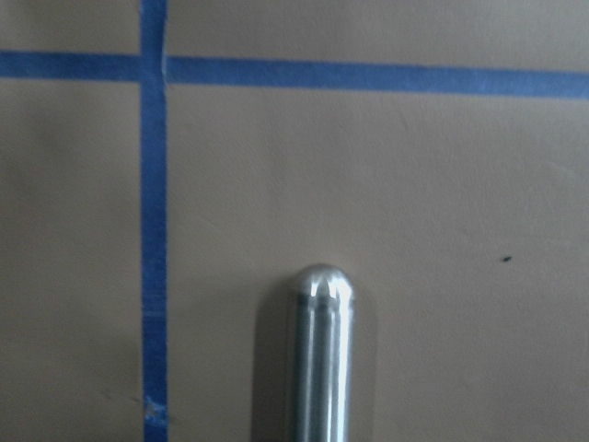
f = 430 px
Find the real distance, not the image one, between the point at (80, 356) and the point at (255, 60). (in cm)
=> 13.2 cm
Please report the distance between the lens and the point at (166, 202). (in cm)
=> 16.0 cm
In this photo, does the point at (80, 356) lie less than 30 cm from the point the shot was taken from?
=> yes
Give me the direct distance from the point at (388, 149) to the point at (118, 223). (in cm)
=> 10.5 cm
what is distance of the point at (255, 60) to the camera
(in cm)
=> 15.4 cm
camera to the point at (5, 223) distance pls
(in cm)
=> 16.0 cm
